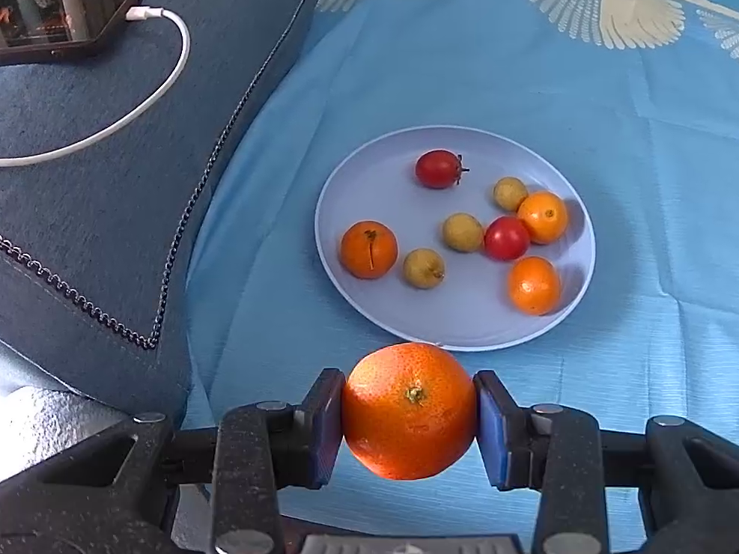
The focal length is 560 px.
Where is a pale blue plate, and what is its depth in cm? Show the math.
Position in the image: (472, 320)
Opposite edges: (316, 205), (593, 270)
Size in the image = √((593 - 316)² + (270 - 205)²) = 285 px
Real size ≈ 19.2 cm
Distance = focal length × real size / size in the image = 560 × 19.2 / 285 = 37.7 cm
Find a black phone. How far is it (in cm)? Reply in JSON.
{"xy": [34, 20], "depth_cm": 26.4}
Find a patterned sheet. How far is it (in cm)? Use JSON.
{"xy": [727, 196], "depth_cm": 44.0}
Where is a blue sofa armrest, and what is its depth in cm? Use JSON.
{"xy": [76, 166], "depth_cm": 24.2}
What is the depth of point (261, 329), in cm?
34.1
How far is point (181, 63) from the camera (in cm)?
26.1
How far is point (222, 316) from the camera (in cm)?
34.7
